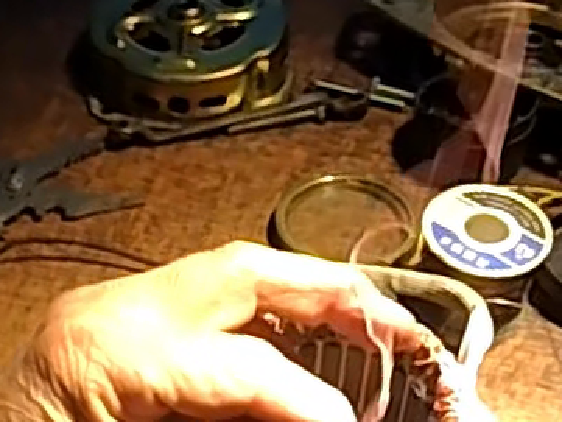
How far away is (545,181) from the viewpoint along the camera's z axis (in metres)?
0.514

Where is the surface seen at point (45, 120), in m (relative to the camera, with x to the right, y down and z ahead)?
(-0.131, -0.051, 0.541)

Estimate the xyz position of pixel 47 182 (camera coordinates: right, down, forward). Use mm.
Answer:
(-121, -15, 499)

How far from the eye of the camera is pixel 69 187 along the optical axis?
49.9 centimetres

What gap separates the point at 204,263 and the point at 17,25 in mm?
374

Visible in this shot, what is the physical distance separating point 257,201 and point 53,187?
10.5 centimetres

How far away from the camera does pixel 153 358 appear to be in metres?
0.241

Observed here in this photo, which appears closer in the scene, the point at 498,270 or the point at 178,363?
the point at 178,363

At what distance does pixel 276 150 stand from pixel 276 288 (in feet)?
0.854

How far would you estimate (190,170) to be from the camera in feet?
1.687

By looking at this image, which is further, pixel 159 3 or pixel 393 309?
pixel 159 3

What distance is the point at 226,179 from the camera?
509 mm

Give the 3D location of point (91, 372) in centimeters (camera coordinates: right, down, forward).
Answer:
(-4.7, 4.0, 23.7)

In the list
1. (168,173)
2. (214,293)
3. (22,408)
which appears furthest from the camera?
(168,173)

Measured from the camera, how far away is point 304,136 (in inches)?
21.11

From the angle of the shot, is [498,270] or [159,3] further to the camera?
[159,3]

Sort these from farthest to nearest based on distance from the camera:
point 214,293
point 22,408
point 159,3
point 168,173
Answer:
point 159,3, point 168,173, point 214,293, point 22,408

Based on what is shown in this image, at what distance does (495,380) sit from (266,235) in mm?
129

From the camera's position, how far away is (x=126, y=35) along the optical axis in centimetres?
54.6

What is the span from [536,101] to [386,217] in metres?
0.091

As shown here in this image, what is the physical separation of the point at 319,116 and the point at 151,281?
286mm

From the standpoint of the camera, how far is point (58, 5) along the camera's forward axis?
0.617 m

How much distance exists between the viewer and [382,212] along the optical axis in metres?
0.491
